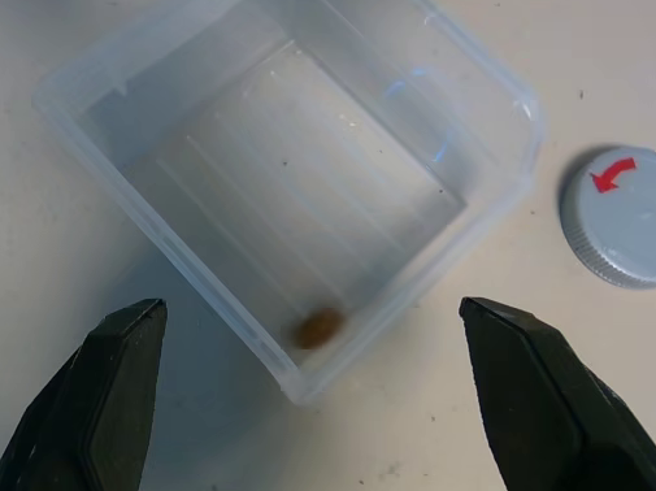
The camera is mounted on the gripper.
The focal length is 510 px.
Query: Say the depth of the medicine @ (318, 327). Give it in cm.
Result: 16.6 cm
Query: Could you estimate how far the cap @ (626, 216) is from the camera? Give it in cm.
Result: 17.1 cm
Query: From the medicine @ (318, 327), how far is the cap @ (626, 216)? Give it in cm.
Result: 11.2 cm
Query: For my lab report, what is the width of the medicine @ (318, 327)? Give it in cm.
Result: 1.0 cm
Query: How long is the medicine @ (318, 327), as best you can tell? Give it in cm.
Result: 1.9 cm
